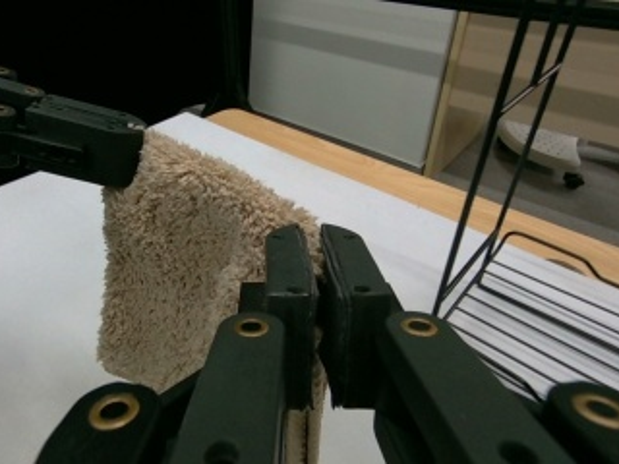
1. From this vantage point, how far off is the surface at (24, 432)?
Roughly 10.2 inches from the viewpoint.
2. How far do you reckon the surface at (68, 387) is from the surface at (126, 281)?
Looks like 6.9 inches.
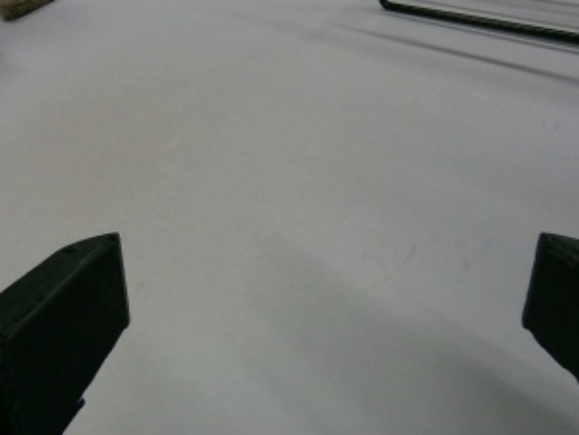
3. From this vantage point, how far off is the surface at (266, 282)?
Roughly 6.1 inches from the viewpoint.
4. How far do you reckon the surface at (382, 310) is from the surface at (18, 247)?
Looks like 7.0 inches.
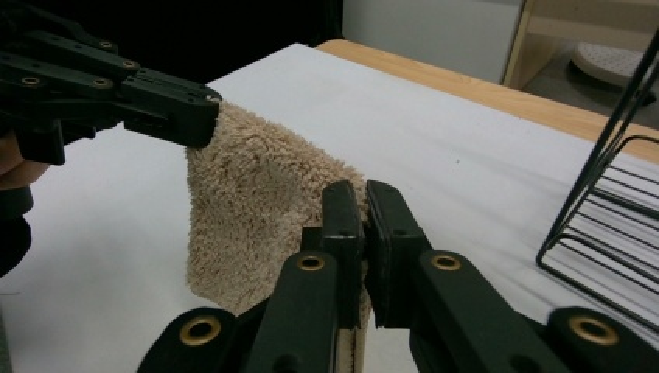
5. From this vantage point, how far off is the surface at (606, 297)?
Roughly 9.2 inches from the viewpoint.
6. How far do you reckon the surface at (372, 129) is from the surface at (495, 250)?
Looks like 7.8 inches.
